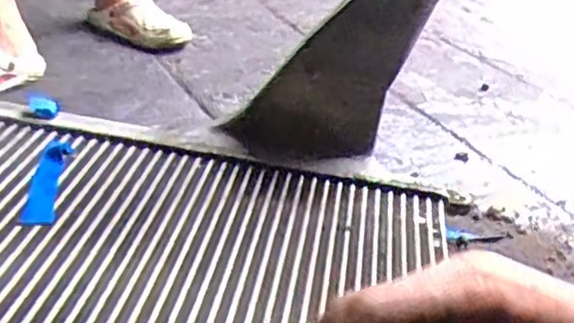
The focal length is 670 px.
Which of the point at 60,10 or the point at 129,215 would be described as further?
the point at 60,10

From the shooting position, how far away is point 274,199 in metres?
0.908

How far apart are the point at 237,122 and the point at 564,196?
2.010ft

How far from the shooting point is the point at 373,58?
0.924 m

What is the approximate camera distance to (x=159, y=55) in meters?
1.467

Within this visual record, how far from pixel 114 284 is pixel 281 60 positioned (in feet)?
3.550

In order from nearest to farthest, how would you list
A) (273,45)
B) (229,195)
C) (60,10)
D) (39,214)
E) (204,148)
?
(39,214) < (229,195) < (204,148) < (273,45) < (60,10)

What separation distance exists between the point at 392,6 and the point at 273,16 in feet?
3.609

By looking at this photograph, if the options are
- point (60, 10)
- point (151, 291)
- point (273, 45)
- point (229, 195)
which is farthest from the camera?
point (60, 10)

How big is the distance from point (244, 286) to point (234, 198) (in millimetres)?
176

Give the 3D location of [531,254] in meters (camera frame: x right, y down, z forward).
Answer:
(0.378, 0.144, 1.003)

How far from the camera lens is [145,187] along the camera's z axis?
88.8cm

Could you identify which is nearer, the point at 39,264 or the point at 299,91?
the point at 39,264

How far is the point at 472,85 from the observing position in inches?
62.87

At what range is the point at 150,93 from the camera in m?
1.345

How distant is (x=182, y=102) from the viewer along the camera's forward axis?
4.370 feet

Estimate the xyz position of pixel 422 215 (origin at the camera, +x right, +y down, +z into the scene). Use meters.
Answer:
(0.186, 0.074, 0.904)

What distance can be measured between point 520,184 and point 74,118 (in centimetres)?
76.6

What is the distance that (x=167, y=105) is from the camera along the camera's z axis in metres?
1.321

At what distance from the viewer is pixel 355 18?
34.75 inches

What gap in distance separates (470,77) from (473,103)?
169 mm

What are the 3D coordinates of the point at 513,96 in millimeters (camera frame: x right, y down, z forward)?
(545, -158, 1567)

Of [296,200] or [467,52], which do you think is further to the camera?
[467,52]
